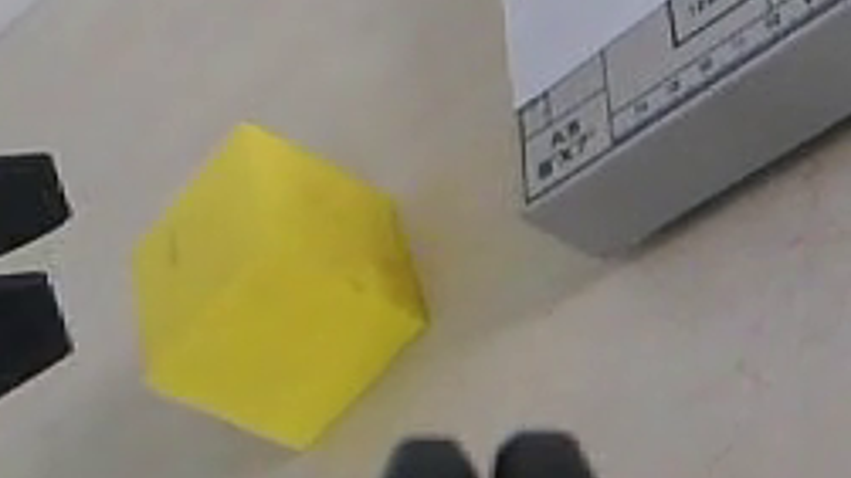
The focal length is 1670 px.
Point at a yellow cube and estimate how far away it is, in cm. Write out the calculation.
Pixel: (276, 272)
Opposite edges: (180, 402), (365, 185)
Apparent size = sqrt((365 - 180)^2 + (402 - 185)^2) = 285 px
True size: about 8.6 cm
Depth = focal length * true size / apparent size = 1670 * 8.6 / 285 = 50.4 cm
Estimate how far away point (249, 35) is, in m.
0.680
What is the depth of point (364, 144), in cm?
57.2
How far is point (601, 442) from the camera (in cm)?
42.0
